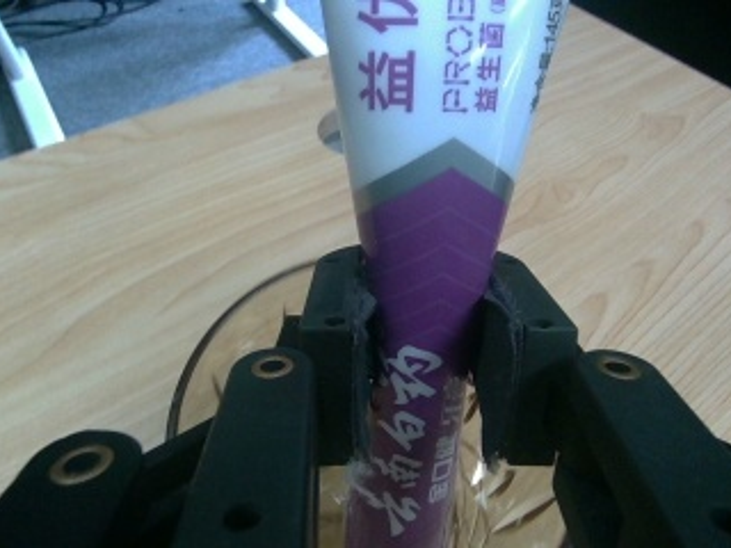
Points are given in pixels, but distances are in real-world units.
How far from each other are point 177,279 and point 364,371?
17.4 cm

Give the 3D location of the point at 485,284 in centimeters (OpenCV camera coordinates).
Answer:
(2.2, 0.2, 9.0)

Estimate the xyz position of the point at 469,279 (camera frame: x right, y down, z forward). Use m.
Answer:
(0.018, 0.001, 0.087)

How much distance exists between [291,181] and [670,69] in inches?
11.80

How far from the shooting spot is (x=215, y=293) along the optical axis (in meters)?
0.228

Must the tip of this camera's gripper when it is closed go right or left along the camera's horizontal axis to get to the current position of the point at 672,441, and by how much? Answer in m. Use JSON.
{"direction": "right", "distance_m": 0.025}

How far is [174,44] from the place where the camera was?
1.455 metres

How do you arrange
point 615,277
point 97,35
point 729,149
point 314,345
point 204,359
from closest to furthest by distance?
1. point 314,345
2. point 204,359
3. point 615,277
4. point 729,149
5. point 97,35

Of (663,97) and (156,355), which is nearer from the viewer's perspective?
(156,355)

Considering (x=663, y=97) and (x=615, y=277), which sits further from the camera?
(x=663, y=97)

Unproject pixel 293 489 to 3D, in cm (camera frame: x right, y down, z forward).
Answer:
(-0.7, 2.2, 5.1)

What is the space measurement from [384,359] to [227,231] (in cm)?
18.0

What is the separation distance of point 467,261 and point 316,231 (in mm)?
175

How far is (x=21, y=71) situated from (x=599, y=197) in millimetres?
1488

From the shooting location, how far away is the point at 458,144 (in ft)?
0.256

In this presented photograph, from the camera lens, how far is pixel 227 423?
61mm

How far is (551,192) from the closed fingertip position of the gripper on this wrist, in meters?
0.195

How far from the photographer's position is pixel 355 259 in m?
0.102

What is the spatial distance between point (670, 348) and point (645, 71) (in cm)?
24.0

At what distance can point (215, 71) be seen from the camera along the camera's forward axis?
137.9 centimetres

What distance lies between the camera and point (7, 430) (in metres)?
0.187

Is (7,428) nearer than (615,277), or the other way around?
(7,428)

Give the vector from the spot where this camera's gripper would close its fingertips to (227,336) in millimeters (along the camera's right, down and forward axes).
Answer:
(-70, 20, 101)

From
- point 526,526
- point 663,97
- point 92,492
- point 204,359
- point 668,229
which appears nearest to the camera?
point 92,492

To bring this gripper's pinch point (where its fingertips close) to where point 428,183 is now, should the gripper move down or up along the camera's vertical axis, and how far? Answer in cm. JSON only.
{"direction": "up", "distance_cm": 2.2}

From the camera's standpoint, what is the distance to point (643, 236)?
260 mm

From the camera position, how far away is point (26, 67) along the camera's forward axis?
1295mm
